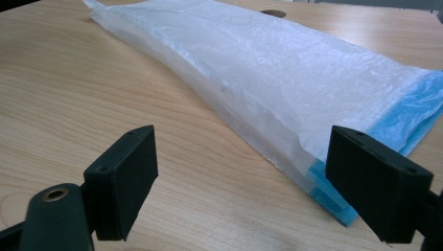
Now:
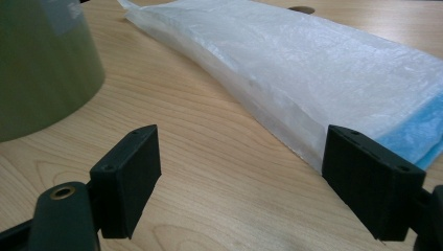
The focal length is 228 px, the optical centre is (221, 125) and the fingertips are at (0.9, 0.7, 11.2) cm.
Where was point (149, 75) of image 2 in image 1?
[117, 81]
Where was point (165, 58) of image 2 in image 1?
[134, 61]
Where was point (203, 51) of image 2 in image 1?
[173, 55]
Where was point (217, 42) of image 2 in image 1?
[188, 45]
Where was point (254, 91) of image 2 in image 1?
[227, 98]
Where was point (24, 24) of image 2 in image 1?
out of view
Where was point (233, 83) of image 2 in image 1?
[205, 89]
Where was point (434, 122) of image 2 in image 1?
[399, 126]
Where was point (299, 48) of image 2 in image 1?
[271, 52]
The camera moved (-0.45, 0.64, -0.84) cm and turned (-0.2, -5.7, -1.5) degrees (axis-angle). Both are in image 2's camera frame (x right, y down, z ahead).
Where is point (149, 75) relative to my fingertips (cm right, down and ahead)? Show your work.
Match in image 1: (117, 81)
Lens distortion: small
With the camera's turn undone = (117, 81) rotated by (0.2, 5.7, 1.5) degrees = (144, 80)
Shift in x = 144 - 149 = -5 px, too small to triangulate
Estimated depth ≈ 27.6 cm
Right of the camera = (x - centre x) · depth / focal length = (149 - 221) · 27.6 / 228 = -8.7 cm
Down from the camera = (y - centre y) · depth / focal length = (75 - 125) · 27.6 / 228 = -6.1 cm
Offset = (right, down, depth) - fingertips = (-8.7, -6.1, 27.6) - (0.9, 0.7, 11.2) = (-9.6, -6.8, 16.4) cm
Between the fingers? no
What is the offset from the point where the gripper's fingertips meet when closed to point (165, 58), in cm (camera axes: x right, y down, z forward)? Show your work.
Match in image 1: (134, 61)
Lens distortion: small
With the camera's turn undone = (134, 61) rotated by (0.2, 5.7, 1.5) degrees = (161, 60)
Shift in x = 161 - 165 = -4 px, too small to triangulate
Estimated depth ≈ 30.7 cm
Right of the camera = (x - centre x) · depth / focal length = (165 - 221) · 30.7 / 228 = -7.5 cm
Down from the camera = (y - centre y) · depth / focal length = (58 - 125) · 30.7 / 228 = -9.0 cm
Offset = (right, down, depth) - fingertips = (-7.5, -9.0, 30.7) - (0.9, 0.7, 11.2) = (-8.4, -9.7, 19.5) cm
Between the fingers? no
